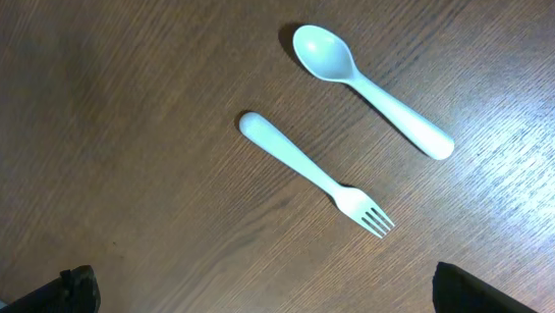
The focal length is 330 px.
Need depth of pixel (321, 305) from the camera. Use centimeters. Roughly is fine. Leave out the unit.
33
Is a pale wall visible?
No
